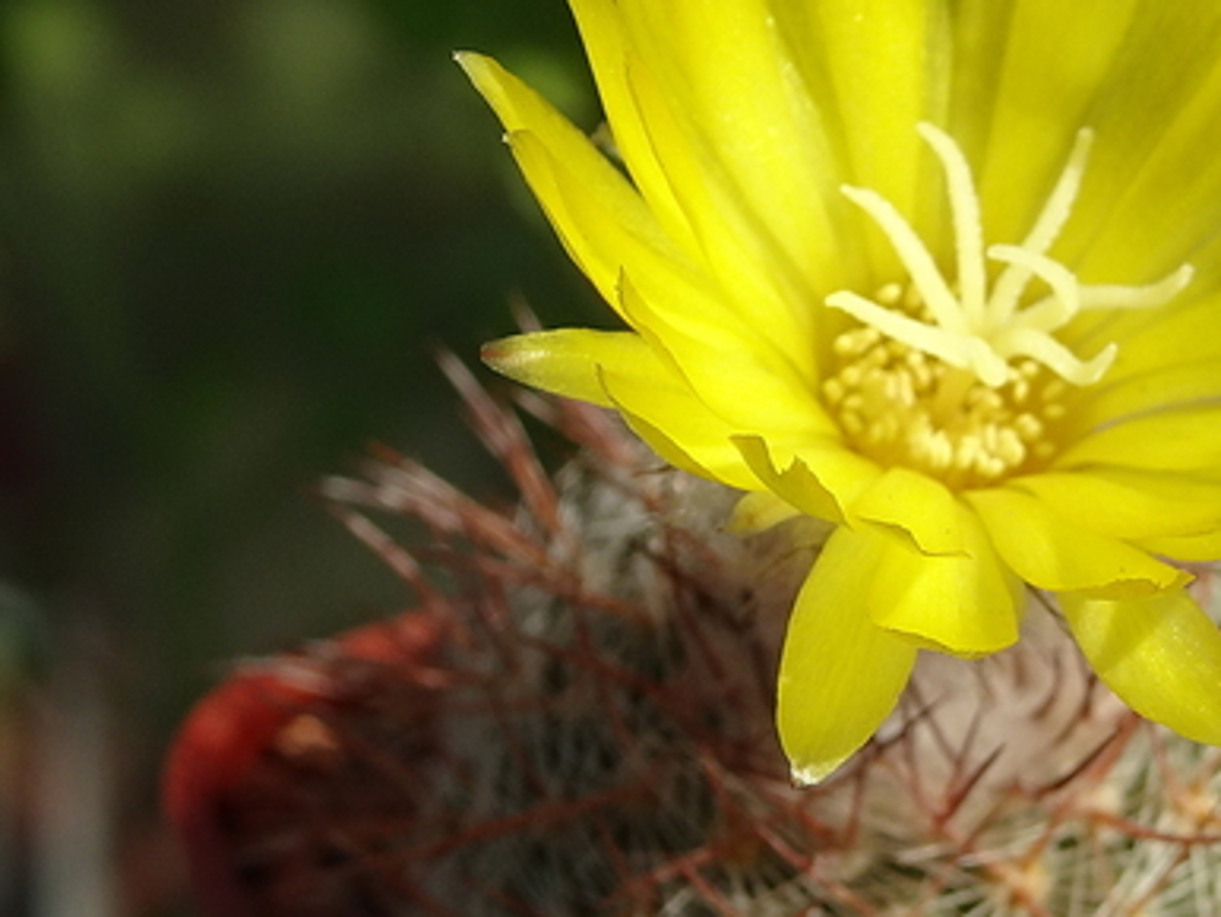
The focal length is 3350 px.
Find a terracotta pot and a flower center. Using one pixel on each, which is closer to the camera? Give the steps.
Terracotta pot: pixel (279, 754), depth: about 13.6 cm
Flower center: pixel (972, 336), depth: about 10.4 cm
Compare the depths: 10.4 < 13.6
Closer to the camera: flower center
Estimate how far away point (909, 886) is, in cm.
10.4
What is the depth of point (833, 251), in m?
0.109
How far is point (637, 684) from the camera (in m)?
0.106
